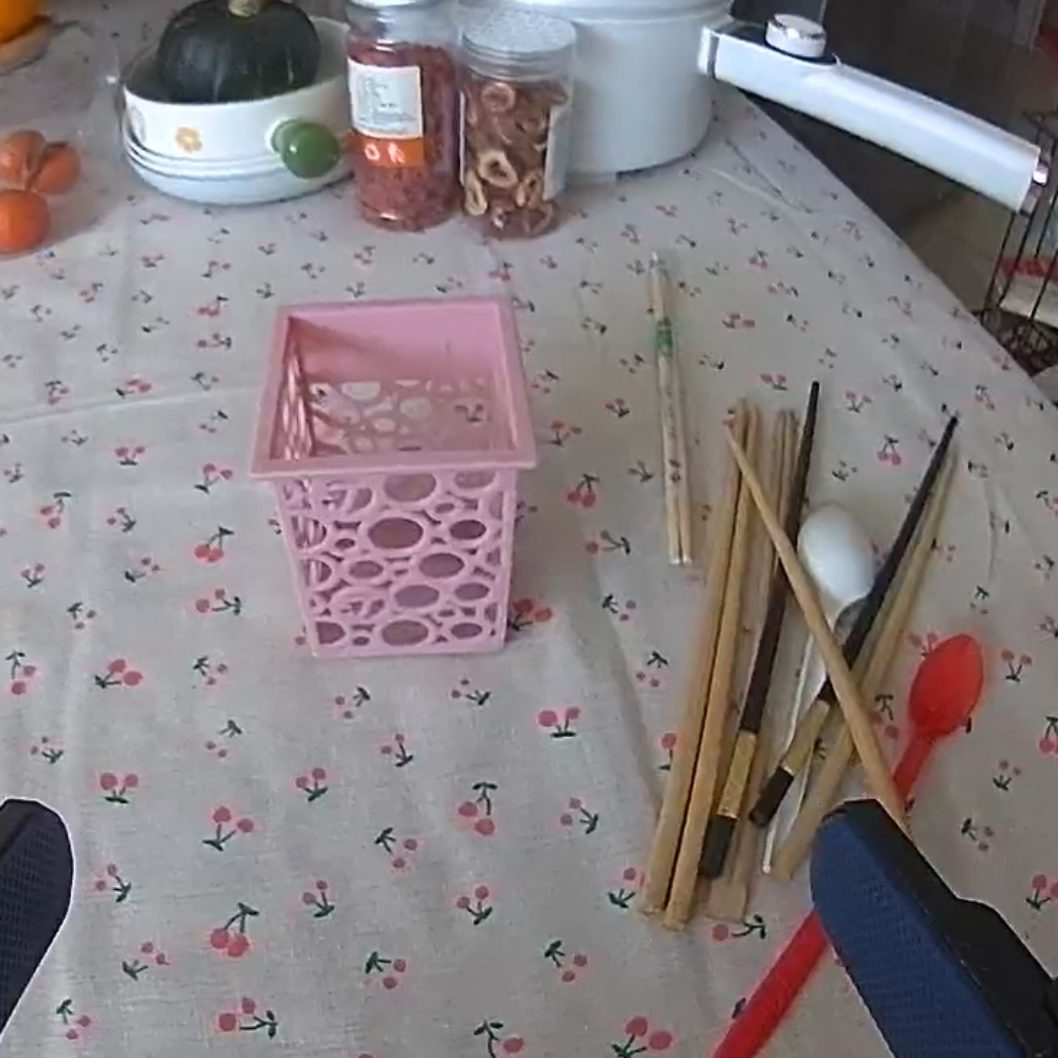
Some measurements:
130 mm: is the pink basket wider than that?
no
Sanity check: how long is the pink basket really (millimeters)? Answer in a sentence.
Lengthwise, the pink basket comes in at around 119 mm.
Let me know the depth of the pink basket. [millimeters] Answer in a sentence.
The pink basket appears at a camera distance of 263 mm.
